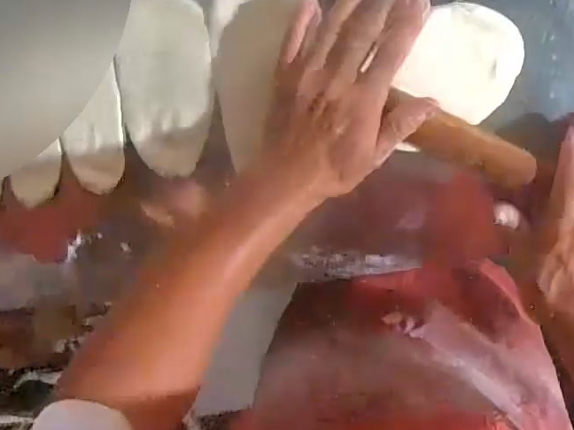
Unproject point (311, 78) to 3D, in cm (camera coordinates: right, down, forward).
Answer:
(1.5, -9.5, 37.6)

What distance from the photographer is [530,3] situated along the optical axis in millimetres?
374

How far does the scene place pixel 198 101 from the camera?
0.445 meters

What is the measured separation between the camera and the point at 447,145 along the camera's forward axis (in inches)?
15.58

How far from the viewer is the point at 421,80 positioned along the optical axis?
397mm

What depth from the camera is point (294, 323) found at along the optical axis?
0.704m

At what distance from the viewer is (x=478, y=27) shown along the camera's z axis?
1.231ft

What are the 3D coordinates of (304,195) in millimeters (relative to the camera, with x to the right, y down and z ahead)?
(13, -14, 398)

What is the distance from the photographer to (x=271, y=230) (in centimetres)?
38.4

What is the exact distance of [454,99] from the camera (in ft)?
1.309

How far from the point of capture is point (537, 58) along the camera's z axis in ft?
1.268
